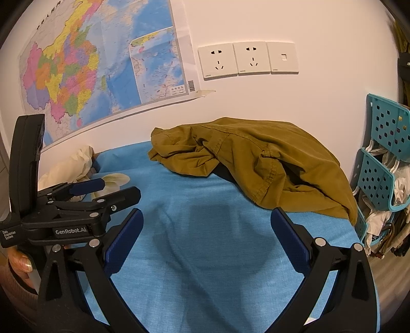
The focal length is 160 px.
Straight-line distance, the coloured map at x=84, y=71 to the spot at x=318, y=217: 64 centimetres.
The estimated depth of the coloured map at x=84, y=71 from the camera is 31 centimetres.
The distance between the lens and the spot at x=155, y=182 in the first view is 31 centimetres.
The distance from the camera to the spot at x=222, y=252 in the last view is 16 centimetres.
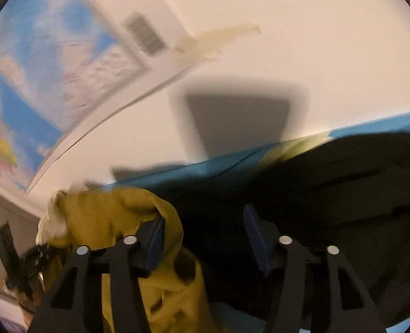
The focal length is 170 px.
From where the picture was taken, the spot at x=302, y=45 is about 7 centimetres away.
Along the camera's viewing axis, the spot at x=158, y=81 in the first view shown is 34 centimetres out.
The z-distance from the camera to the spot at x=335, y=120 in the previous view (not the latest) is 31 centimetres.
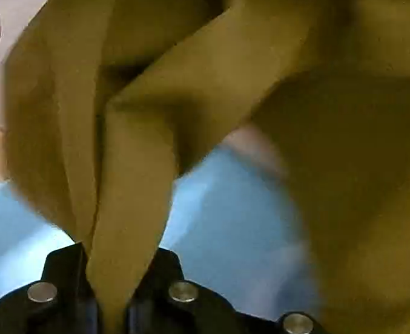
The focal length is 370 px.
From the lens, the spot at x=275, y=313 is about 17 centimetres away.
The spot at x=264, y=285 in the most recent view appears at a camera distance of 19 centimetres.
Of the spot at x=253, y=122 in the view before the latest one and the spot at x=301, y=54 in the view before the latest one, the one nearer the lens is the spot at x=301, y=54 in the view before the latest one.
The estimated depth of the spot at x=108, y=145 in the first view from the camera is 43 centimetres.
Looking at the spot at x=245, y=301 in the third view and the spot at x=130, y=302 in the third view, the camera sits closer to the spot at x=130, y=302 in the third view.
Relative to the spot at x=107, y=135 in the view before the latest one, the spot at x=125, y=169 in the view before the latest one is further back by 5 centimetres.
